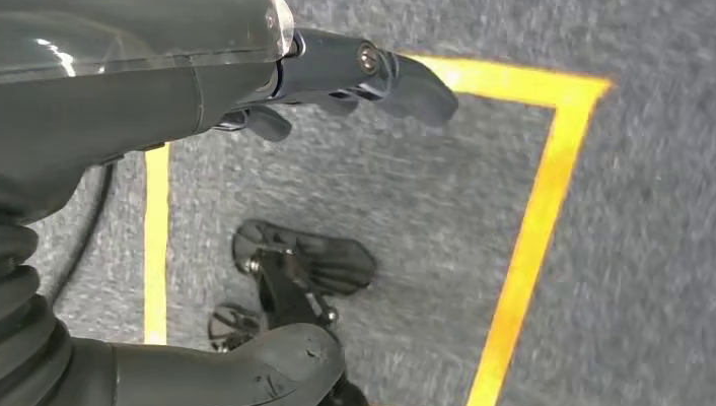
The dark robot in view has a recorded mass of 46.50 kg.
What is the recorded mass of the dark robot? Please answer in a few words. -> 46.50 kg
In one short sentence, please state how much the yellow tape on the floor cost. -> The cost of the yellow tape cannot be determined from the photo.
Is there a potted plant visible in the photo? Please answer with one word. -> No
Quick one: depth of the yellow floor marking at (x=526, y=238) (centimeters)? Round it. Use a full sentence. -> In this image, the depth of the yellow floor marking at (x=526, y=238) is roughly 29 cm.
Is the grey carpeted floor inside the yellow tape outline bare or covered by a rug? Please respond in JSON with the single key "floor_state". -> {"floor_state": "bare"}
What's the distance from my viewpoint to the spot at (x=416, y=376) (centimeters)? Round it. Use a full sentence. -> The distance between the lens and the spot at (x=416, y=376) is 33 cm.
